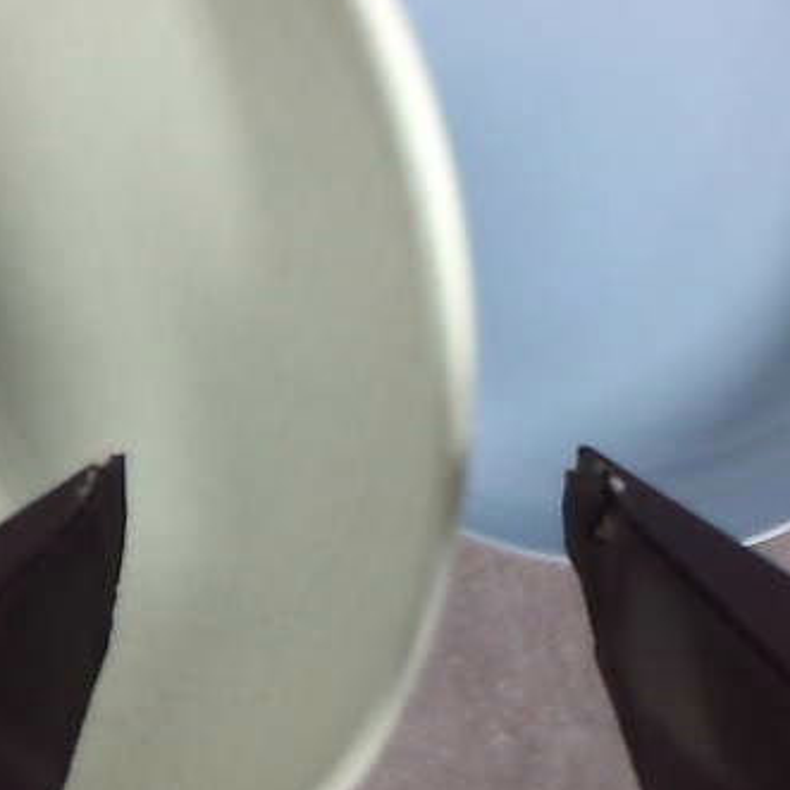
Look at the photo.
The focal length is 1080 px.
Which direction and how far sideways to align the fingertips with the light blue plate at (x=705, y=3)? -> 3.3 inches to the right
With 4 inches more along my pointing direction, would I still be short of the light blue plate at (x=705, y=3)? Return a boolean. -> true
